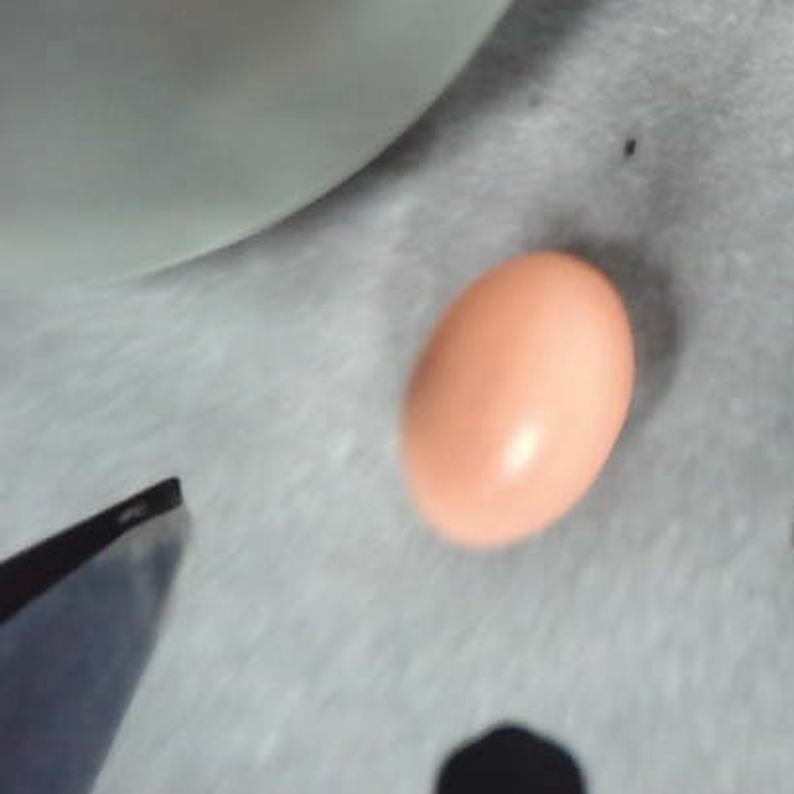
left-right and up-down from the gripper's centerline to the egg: 0.004 m to the right / 0.002 m up
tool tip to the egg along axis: 0.032 m
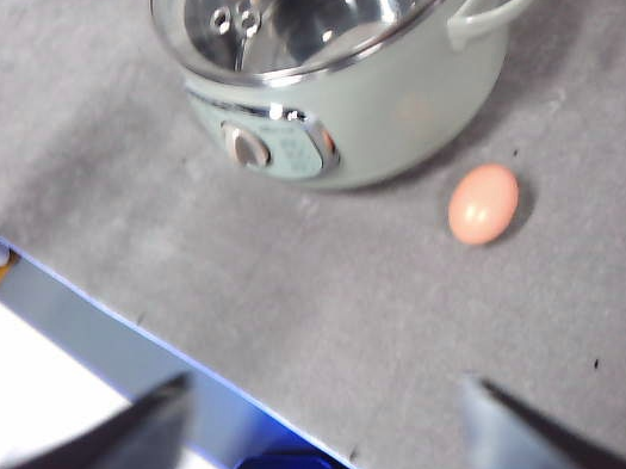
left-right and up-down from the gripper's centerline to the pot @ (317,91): 0.006 m to the left / 0.062 m up
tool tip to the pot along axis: 0.227 m
